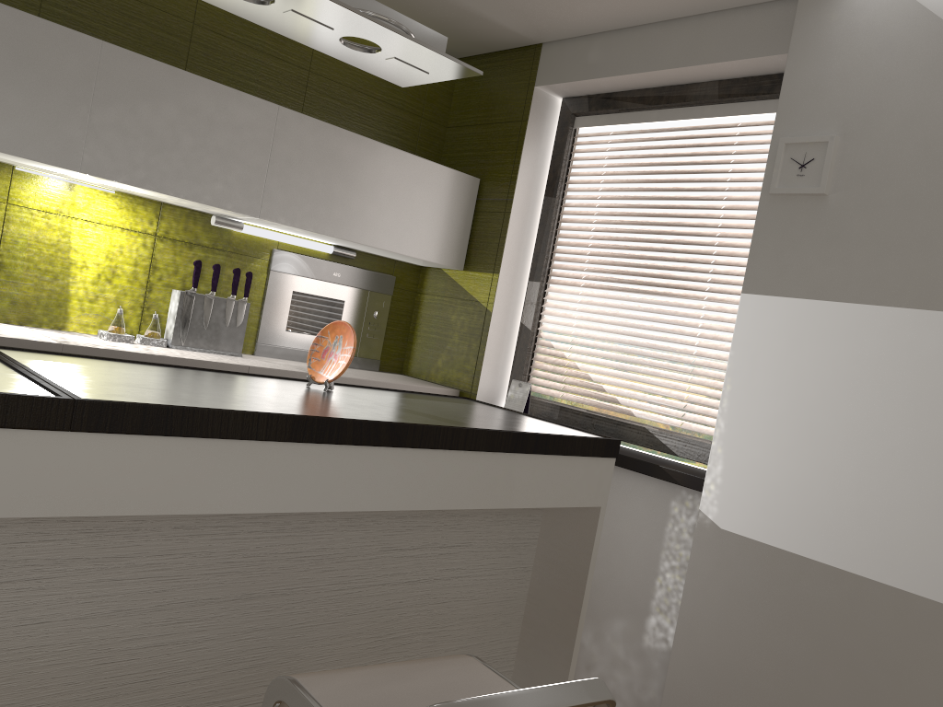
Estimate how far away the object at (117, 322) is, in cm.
300.0
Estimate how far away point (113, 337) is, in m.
2.986
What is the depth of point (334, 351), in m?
2.191
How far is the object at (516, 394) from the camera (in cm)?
350.3
